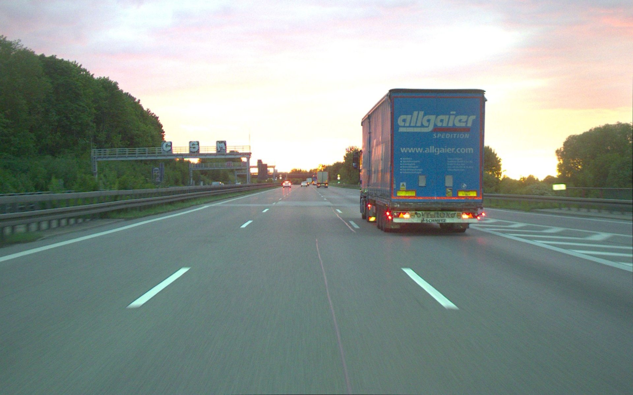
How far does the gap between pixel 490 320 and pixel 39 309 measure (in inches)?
204

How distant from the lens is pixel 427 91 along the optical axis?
2970 cm

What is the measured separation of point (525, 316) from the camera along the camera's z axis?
41.3ft

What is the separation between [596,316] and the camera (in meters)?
12.5

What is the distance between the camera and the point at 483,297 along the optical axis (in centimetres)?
1456

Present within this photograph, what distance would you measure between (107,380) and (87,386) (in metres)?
0.34

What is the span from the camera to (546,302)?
14.1 meters

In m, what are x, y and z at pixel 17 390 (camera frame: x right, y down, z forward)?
(-2.12, 1.40, 8.08)

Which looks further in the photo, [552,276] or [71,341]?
[552,276]

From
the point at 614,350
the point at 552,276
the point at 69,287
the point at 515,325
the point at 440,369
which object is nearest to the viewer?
the point at 440,369

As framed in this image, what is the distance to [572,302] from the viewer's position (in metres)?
14.0

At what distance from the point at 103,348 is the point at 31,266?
9.67 meters

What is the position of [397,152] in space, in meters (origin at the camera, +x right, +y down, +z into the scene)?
(2.35, -1.15, 32.11)

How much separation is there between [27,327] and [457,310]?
16.0ft

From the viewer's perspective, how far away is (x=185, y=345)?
1024cm

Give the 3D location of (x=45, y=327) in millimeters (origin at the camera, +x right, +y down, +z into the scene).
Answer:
(-2749, 1361, 11534)

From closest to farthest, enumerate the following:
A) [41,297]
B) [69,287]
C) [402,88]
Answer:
[41,297] → [69,287] → [402,88]

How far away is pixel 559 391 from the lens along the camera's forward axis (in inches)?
318

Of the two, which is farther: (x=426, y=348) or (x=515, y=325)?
(x=515, y=325)

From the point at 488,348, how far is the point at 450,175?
775 inches

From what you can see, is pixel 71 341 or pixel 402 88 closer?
pixel 71 341

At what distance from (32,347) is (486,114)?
21.0 m

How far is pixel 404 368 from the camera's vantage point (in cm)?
909
